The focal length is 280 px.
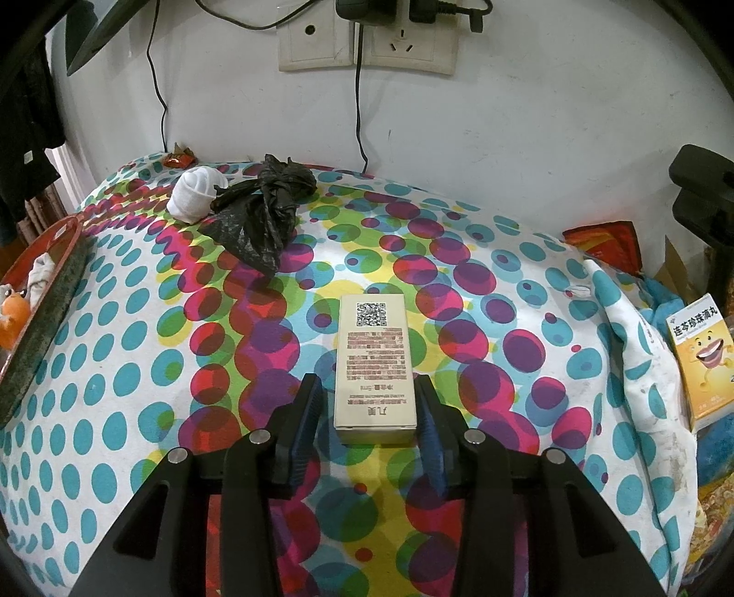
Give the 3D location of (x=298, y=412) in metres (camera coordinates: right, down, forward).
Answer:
(-0.022, 0.033, 0.087)

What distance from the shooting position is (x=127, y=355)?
5.17 inches

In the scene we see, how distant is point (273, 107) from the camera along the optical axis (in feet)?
0.77

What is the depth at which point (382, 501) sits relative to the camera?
9.5cm

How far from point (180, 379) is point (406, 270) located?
0.15 metres

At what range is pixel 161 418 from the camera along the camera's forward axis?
11.0 centimetres

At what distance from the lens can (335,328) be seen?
14.9 cm

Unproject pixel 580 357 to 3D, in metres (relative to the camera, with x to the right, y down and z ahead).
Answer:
(0.122, 0.026, 0.126)

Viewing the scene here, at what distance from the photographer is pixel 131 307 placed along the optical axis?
0.15m

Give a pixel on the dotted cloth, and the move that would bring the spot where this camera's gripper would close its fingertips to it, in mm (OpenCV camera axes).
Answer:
(137, 348), offset (-147, -13, 6)

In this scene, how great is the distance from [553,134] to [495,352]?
0.18 m

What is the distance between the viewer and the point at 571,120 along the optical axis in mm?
136

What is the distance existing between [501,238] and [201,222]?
25.8 cm

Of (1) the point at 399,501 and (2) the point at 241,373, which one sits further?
(2) the point at 241,373

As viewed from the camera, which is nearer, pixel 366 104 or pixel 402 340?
pixel 402 340

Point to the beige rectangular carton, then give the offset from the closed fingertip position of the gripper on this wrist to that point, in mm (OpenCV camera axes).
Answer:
(374, 362), offset (2, -18, -25)

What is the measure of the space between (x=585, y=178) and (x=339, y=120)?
230 mm

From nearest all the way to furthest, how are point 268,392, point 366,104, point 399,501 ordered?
1. point 399,501
2. point 268,392
3. point 366,104

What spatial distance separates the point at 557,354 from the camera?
13.6cm
